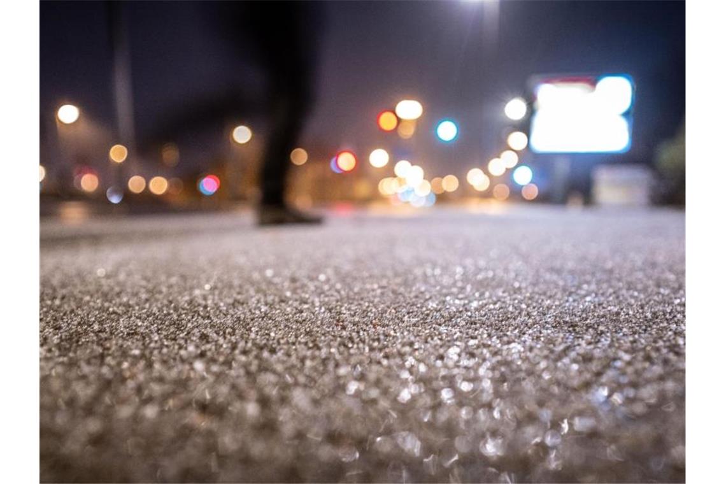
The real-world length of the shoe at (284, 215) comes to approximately 26 cm.
